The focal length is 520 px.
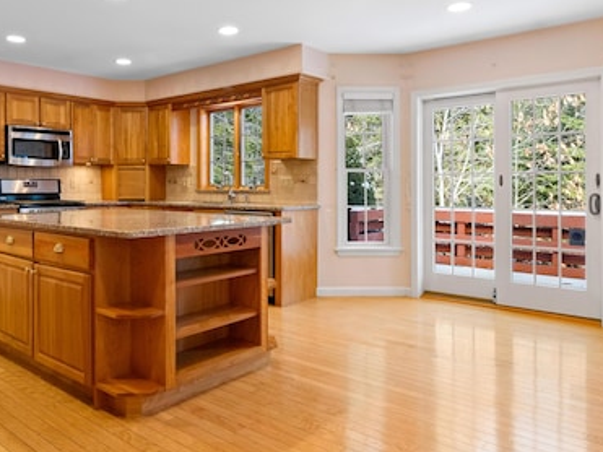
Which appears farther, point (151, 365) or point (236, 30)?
point (236, 30)

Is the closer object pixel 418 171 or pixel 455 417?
pixel 455 417

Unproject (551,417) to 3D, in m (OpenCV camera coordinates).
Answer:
(1.19, 0.92, 2.76)

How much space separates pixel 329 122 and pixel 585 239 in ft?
8.09

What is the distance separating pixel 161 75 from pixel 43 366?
167 inches

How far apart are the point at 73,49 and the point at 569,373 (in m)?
4.86

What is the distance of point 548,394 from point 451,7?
9.13 feet

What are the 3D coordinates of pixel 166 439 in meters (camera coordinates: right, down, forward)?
(-0.61, 0.96, 2.30)

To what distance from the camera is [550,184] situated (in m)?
4.89

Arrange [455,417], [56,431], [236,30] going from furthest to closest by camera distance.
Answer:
[236,30]
[455,417]
[56,431]

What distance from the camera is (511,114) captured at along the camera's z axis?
501 cm

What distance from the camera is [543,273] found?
197 inches

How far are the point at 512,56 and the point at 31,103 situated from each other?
4.96 m

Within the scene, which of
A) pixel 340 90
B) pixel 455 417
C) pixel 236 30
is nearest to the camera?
pixel 455 417

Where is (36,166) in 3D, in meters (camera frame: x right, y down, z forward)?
(-3.07, -0.69, 5.58)

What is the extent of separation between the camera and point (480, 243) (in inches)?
211

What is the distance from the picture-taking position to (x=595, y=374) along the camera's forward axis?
3416 mm

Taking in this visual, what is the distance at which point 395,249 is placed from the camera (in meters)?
5.51

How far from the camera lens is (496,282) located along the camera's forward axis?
5.22 m

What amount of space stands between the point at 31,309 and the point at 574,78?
15.1 feet

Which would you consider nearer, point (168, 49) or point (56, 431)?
point (56, 431)

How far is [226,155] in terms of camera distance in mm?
6134

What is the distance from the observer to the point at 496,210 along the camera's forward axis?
516 centimetres
